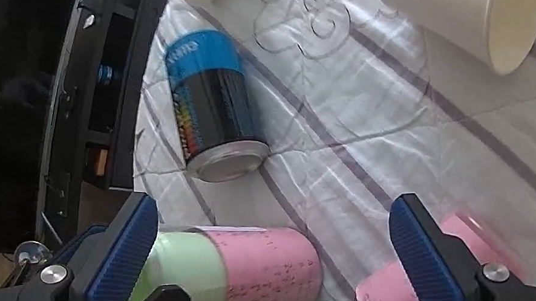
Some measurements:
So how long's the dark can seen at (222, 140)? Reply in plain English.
Roughly 12.3 centimetres at its longest.
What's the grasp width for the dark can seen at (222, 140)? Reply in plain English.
Maybe 5.8 centimetres.
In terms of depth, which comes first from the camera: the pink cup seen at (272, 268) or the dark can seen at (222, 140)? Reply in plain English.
Should be the pink cup.
